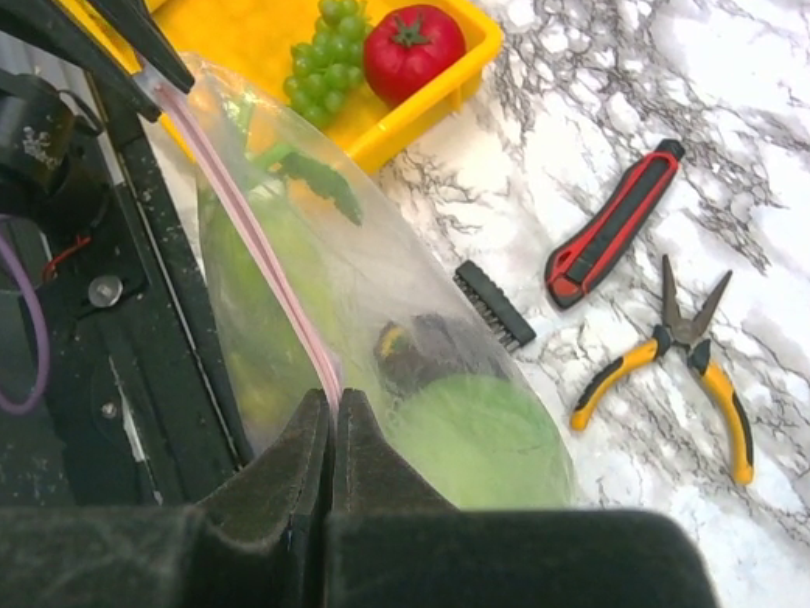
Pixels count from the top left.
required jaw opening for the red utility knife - 32 mm
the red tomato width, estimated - 79 mm
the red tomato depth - 462 mm
